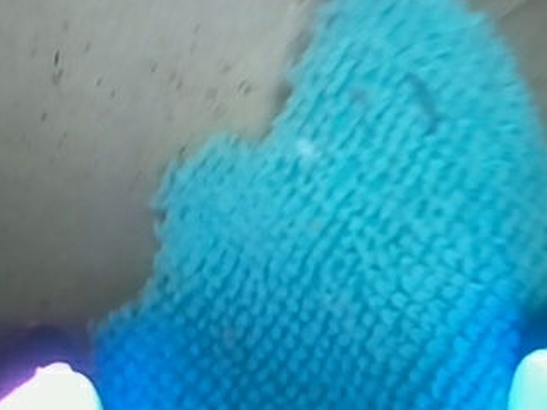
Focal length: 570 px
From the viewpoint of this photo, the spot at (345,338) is 86 millimeters away.
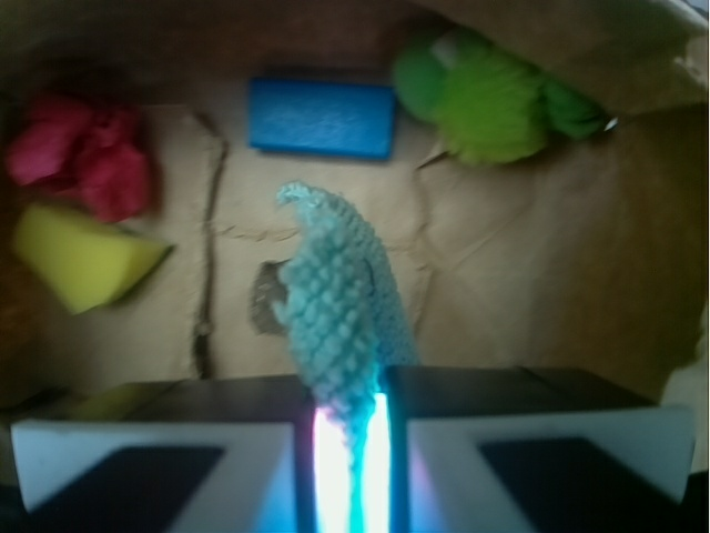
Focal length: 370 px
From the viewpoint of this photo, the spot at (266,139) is 158 millimeters away.
